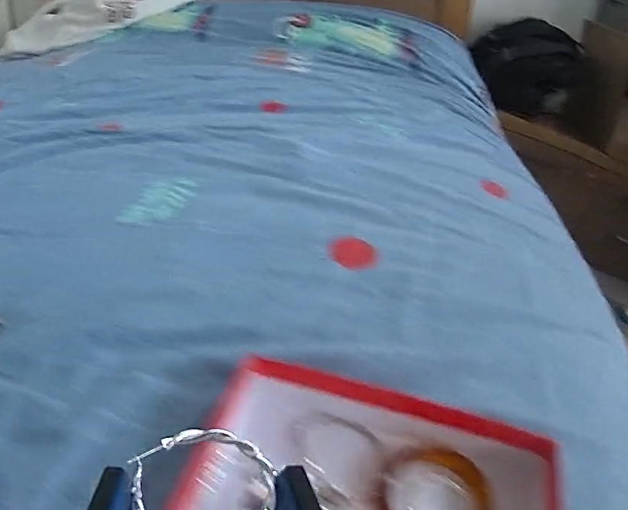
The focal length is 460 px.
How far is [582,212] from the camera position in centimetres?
140.0

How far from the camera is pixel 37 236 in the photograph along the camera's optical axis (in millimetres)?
377

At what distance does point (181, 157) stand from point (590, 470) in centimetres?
52.1

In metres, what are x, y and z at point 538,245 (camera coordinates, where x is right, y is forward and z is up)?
(0.273, 0.515, 0.024)

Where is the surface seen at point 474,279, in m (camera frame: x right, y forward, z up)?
(0.151, 0.416, -0.017)

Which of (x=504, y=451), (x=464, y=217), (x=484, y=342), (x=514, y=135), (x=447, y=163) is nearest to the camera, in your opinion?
(x=504, y=451)

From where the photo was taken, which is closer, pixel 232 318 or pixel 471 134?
pixel 232 318

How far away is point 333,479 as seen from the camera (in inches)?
9.51

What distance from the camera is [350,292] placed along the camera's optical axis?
372 millimetres

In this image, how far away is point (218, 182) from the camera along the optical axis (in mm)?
492

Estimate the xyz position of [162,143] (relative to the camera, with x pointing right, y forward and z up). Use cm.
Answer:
(-18.5, 56.0, 14.8)

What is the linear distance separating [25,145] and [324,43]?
80.8 centimetres

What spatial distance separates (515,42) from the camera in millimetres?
1305

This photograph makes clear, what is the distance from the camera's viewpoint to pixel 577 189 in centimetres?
136.2

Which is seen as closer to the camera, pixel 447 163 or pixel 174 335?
pixel 174 335

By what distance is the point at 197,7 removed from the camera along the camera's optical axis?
3.981ft

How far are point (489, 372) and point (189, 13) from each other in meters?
1.258

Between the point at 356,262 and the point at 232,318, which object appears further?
the point at 356,262

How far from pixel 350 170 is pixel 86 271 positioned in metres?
0.331

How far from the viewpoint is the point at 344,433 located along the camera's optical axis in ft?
0.882

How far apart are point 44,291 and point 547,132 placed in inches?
56.27

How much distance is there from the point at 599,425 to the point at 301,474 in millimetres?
316

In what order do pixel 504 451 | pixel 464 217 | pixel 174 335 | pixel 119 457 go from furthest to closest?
pixel 464 217 > pixel 174 335 > pixel 504 451 > pixel 119 457
